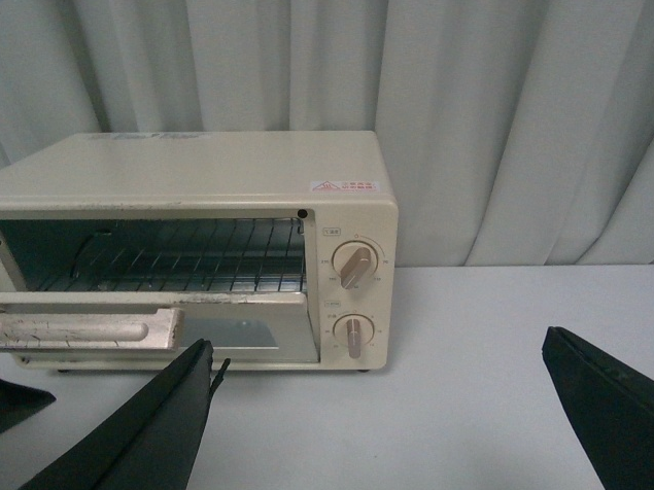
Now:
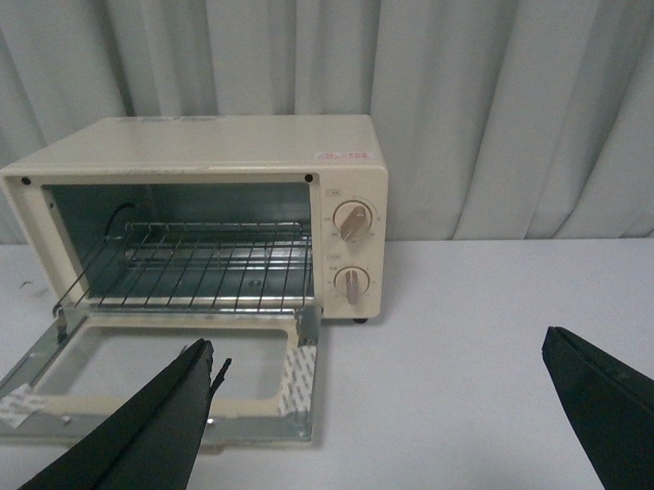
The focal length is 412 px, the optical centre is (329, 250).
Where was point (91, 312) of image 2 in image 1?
moved
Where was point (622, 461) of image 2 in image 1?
on the gripper
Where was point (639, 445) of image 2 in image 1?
on the gripper
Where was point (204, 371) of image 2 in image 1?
on the gripper
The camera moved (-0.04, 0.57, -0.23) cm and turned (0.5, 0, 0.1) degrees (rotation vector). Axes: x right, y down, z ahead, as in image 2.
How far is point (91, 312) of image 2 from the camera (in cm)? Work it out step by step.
Same point in image 1: it moved, so can't triangulate
Depth: about 40.6 cm
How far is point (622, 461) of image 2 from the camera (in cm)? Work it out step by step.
Same point in image 1: it moves with the camera, so can't triangulate
Depth: about 7.8 cm
